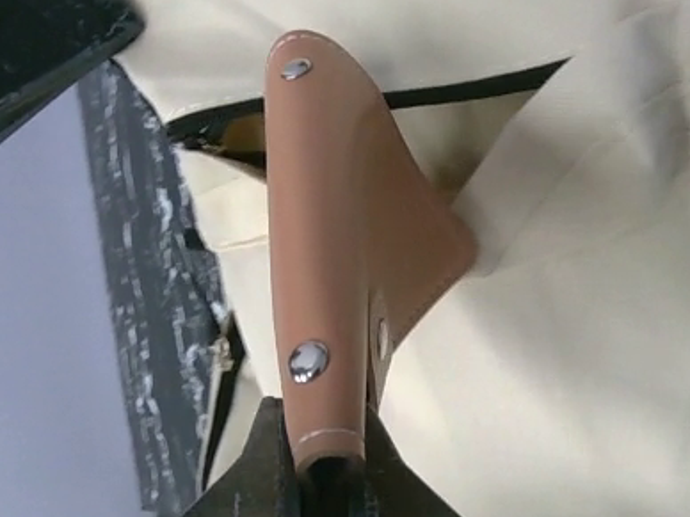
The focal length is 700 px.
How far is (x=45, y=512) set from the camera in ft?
2.497

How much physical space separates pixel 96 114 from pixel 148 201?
0.192 m

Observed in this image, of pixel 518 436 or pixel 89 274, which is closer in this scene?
pixel 518 436

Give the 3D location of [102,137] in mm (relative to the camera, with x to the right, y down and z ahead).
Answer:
(-276, -137, 801)

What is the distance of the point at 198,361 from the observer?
0.604m

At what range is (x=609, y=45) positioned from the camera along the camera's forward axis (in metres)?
0.174

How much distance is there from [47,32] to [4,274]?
26.82 inches

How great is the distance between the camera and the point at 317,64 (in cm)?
14.3

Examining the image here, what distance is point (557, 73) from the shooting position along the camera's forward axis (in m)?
0.181

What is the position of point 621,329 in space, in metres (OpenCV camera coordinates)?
(0.078, 0.020, 0.196)

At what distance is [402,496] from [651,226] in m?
0.130

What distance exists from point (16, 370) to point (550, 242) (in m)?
0.742

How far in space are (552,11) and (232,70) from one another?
0.088 meters

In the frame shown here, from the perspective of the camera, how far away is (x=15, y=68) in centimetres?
20.1

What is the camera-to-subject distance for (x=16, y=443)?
765 millimetres

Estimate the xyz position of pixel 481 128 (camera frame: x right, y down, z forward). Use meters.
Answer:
(0.039, -0.037, 0.203)

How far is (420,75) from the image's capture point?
19.7 centimetres

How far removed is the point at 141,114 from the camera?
2.227ft

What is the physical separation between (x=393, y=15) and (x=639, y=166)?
7.6cm

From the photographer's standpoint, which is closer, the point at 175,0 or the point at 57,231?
the point at 175,0
